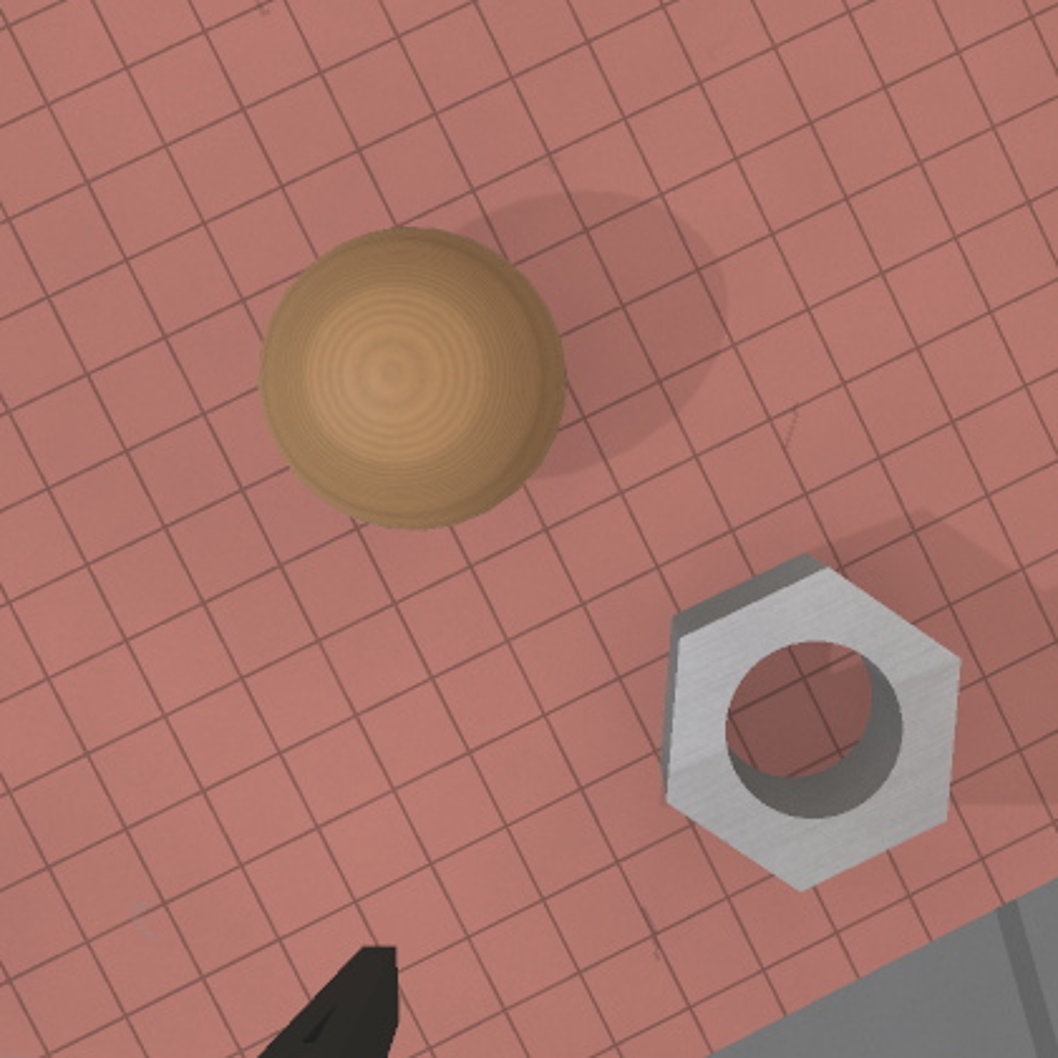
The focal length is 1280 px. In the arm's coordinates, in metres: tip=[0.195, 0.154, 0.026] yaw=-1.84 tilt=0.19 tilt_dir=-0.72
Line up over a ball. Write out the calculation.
Ball: at (411, 379)
Where the gripper would land: (762, 851)
Error right in the picture ≈ -0.046 m
Error up in the picture ≈ 0.070 m
Picture right, in the arm's axes = (cos(yaw), sin(yaw)) = (cos(-1.84), sin(-1.84)) = (-0.266, -0.964)
Picture up, in the arm's axes = (-sin(yaw), cos(yaw)) = (0.964, -0.266)
Move = error right × picture right + error up × picture up = -0.046 × (-0.266, -0.964) + 0.070 × (0.964, -0.266) = (0.080, 0.026) m
New position = tip + move = (0.195, 0.154) + (0.080, 0.026) = (0.275, 0.180) m
Distance to move = √(0.080² + 0.026²) = 0.084 m
Lined up already (within 0.02 m)? 0.084 ≥ 0.02, so no
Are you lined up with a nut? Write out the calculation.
Nut: at (832, 799)
Where the gripper would land: (762, 851)
Error right in the picture ≈ 0.008 m
Error up in the picture ≈ 0.013 m
Picture right, in the arm's axes = (cos(yaw), sin(yaw)) = (cos(-1.84), sin(-1.84)) = (-0.266, -0.964)
Picture up, in the arm's axes = (-sin(yaw), cos(yaw)) = (0.964, -0.266)
Move = error right × picture right + error up × picture up = 0.008 × (-0.266, -0.964) + 0.013 × (0.964, -0.266) = (0.010, -0.011) m
New position = tip + move = (0.195, 0.154) + (0.010, -0.011) = (0.205, 0.143) m
Distance to move = √(0.010² + (-0.011)²) = 0.015 m
Lined up (within 0.02 m)? 0.015 < 0.02, so yes
